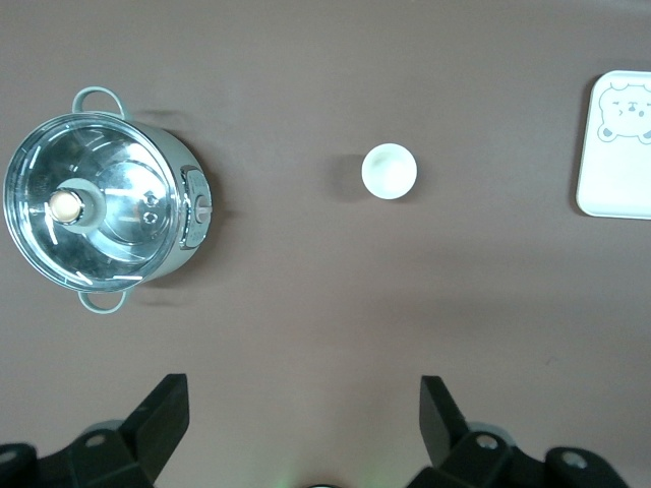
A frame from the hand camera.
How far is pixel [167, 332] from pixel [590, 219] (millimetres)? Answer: I get 738 mm.
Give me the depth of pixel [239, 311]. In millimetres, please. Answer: Approximately 680 mm.
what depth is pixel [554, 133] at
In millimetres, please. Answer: I'd say 620 mm.
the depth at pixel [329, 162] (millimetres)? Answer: About 640 mm.
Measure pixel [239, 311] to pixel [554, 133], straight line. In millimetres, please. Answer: That's roughly 592 mm.
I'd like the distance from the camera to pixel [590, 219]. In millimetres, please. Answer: Depth: 636 mm.
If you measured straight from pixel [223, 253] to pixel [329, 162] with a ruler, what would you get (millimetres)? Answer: Somewhere around 234 mm.
